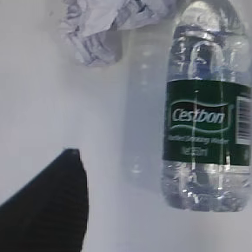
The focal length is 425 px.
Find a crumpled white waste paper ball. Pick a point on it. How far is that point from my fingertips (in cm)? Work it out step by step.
Where the fingertips would meet: pixel (183, 160), depth ≈ 12.1 cm
Crumpled white waste paper ball: pixel (109, 2), depth ≈ 30.6 cm
Forward = object depth − fingertip depth = 30.6 − 12.1 = 18.5 cm
Right of the fingertips ≈ -5.5 cm
Down from the fingertips ≈ -7.5 cm
Straight-line distance = √(forward² + right² + down²) = √(18.5² + (-5.5)² + (-7.5)²) = 20.7 cm
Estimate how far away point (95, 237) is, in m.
0.323
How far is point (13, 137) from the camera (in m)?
0.346
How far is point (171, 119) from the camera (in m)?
0.282
